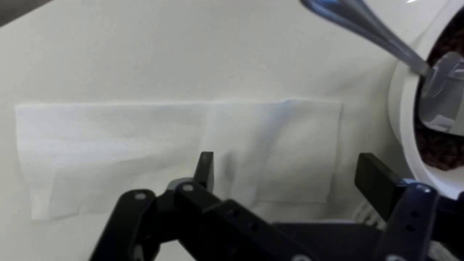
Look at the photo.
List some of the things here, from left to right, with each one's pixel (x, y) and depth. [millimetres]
white paper napkin: [75, 159]; 185 mm
white bowl: [404, 83]; 142 mm
metal spoon: [440, 108]; 167 mm

